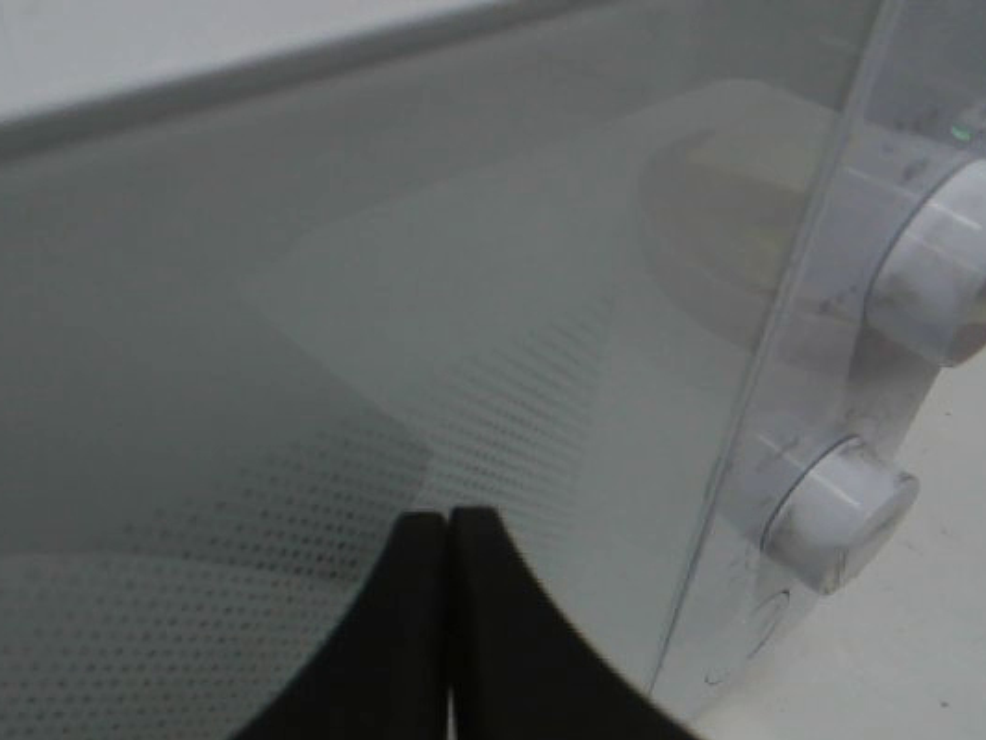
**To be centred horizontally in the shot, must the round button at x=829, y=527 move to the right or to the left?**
left

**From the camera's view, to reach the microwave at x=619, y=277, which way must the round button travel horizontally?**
left

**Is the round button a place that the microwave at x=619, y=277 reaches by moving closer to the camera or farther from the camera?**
farther

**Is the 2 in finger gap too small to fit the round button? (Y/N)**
N

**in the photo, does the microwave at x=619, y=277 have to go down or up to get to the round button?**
down

